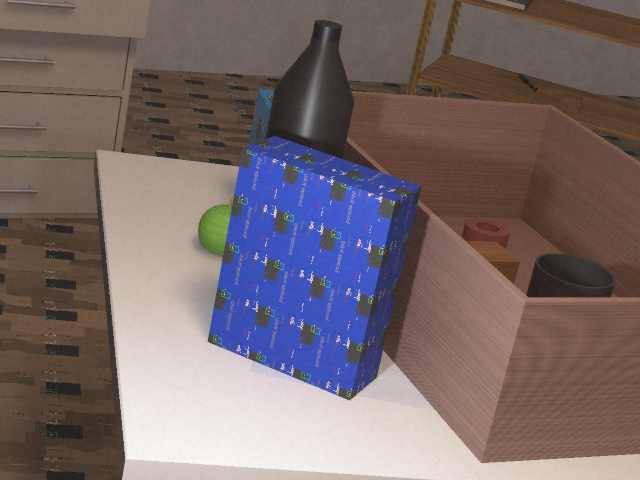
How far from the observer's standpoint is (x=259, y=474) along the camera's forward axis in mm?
1221

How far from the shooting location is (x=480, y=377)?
1.301 m

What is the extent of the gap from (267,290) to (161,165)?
1.824 ft

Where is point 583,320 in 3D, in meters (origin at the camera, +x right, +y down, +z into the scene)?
(0.243, 0.074, 1.272)

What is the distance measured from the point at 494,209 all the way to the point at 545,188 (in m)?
0.078

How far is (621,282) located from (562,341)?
1.624 ft

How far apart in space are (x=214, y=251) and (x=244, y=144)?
2.472 metres

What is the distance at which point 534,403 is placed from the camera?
1292 mm

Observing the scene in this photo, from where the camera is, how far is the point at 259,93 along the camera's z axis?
1.683 m

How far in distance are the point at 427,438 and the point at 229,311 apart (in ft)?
0.785

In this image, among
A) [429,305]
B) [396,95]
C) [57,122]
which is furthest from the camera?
[57,122]

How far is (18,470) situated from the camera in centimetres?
228.2

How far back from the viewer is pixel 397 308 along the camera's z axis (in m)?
1.453

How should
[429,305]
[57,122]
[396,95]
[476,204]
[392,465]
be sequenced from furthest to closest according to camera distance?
[57,122] > [476,204] > [396,95] > [429,305] > [392,465]

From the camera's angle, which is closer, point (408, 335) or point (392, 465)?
point (392, 465)

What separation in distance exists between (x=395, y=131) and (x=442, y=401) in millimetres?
540

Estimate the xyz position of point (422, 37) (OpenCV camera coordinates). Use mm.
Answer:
(214, -422, 2878)

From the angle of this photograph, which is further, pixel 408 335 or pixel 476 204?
pixel 476 204

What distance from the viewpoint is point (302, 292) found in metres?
1.352

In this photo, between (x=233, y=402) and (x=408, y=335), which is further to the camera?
(x=408, y=335)

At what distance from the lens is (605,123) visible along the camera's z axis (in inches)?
112.60

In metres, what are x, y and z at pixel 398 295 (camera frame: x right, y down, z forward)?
(0.083, 0.058, 1.452)

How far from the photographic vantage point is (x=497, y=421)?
1283 millimetres
